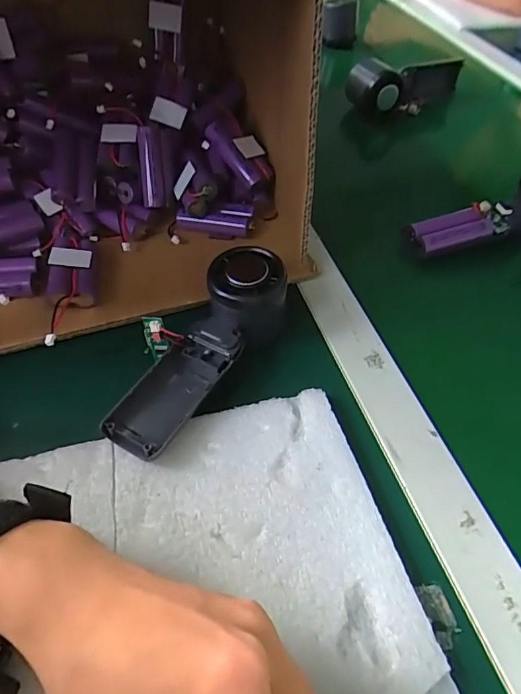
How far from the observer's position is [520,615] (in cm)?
25.3

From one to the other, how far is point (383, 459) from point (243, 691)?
0.571 ft

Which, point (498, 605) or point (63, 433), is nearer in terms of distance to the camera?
point (498, 605)

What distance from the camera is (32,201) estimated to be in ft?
1.340

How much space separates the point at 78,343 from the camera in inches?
14.58

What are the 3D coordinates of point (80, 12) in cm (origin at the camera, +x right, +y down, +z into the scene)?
(-15.1, -28.1, 40.8)

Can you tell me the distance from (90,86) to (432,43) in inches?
32.67

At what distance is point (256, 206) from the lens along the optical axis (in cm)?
45.1

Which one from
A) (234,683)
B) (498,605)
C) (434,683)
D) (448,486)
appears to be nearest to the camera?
(234,683)

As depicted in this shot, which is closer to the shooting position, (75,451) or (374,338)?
(75,451)

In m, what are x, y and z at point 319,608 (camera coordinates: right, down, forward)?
(0.030, 0.132, 0.246)

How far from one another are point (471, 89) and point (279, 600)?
2.307 feet

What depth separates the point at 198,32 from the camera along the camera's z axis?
1.538 feet

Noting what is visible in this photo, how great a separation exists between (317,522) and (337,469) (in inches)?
1.35

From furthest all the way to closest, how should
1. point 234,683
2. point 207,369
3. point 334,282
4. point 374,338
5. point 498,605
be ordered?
point 334,282, point 374,338, point 207,369, point 498,605, point 234,683

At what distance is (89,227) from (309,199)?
0.656 feet

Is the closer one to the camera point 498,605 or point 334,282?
point 498,605

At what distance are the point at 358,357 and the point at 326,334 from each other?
0.032 metres

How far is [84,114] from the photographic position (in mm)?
439

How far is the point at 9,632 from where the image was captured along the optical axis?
18.0 cm

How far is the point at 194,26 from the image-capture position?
0.463m

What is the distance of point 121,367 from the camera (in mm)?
359

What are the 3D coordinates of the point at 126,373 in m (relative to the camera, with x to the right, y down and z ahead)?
(-0.098, 0.019, 0.355)
